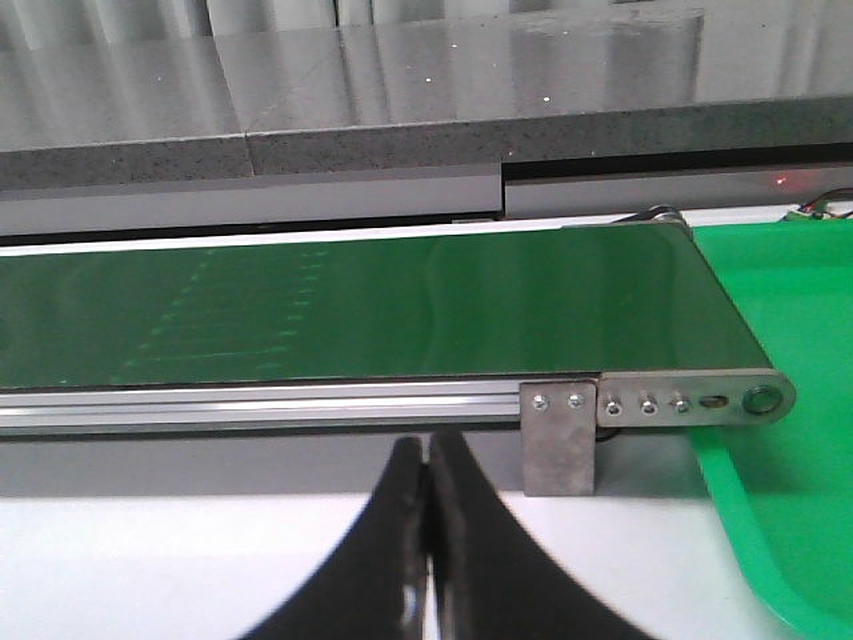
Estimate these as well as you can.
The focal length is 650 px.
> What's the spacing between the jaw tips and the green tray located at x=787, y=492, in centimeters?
It's 24.8 cm.
